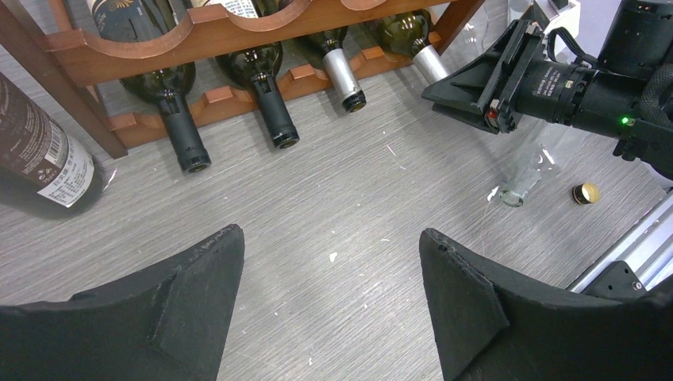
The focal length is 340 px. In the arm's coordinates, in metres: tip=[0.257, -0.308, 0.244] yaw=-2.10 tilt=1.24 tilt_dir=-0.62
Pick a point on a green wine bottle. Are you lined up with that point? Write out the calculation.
Green wine bottle: pixel (251, 65)
Where the gripper would land if lowered vertically: (279, 283)
Offset right in the image: about -0.047 m
Offset up in the image: about 0.213 m
Image right, in the arm's axes = (cos(yaw), sin(yaw)) = (cos(-2.10), sin(-2.10)) = (-0.505, -0.863)
Image up, in the arm's axes = (-sin(yaw), cos(yaw)) = (0.863, -0.505)
Move = offset right * image right + offset up * image up = -0.047 * (-0.505, -0.863) + 0.213 * (0.863, -0.505) = (0.208, -0.067) m
New position = tip + move = (0.257, -0.308) + (0.208, -0.067) = (0.465, -0.375) m
Length of the move = sqrt(0.208^2 + (-0.067)^2) = 0.219 m
Lined up (within 0.02 m)? 0.219 >= 0.02, so no
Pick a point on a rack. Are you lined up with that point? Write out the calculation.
Rack: pixel (71, 59)
Where the gripper would land if lowered vertically: (279, 283)
Offset right in the image: about -0.161 m
Offset up in the image: about 0.128 m
Image right, in the arm's axes = (cos(yaw), sin(yaw)) = (cos(-2.10), sin(-2.10)) = (-0.505, -0.863)
Image up, in the arm's axes = (-sin(yaw), cos(yaw)) = (0.863, -0.505)
Move = offset right * image right + offset up * image up = -0.161 * (-0.505, -0.863) + 0.128 * (0.863, -0.505) = (0.192, 0.074) m
New position = tip + move = (0.257, -0.308) + (0.192, 0.074) = (0.449, -0.234) m
Length of the move = sqrt(0.192^2 + 0.074^2) = 0.206 m
Lined up (within 0.02 m)? 0.206 >= 0.02, so no
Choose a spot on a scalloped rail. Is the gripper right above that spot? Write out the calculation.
Scalloped rail: pixel (225, 102)
Where the gripper would land if lowered vertically: (279, 283)
Offset right in the image: about -0.070 m
Offset up in the image: about 0.179 m
Image right, in the arm's axes = (cos(yaw), sin(yaw)) = (cos(-2.10), sin(-2.10)) = (-0.505, -0.863)
Image up, in the arm's axes = (-sin(yaw), cos(yaw)) = (0.863, -0.505)
Move = offset right * image right + offset up * image up = -0.070 * (-0.505, -0.863) + 0.179 * (0.863, -0.505) = (0.190, -0.030) m
New position = tip + move = (0.257, -0.308) + (0.190, -0.030) = (0.447, -0.338) m
Length of the move = sqrt(0.190^2 + (-0.030)^2) = 0.192 m
Lined up (within 0.02 m)? 0.192 >= 0.02, so no
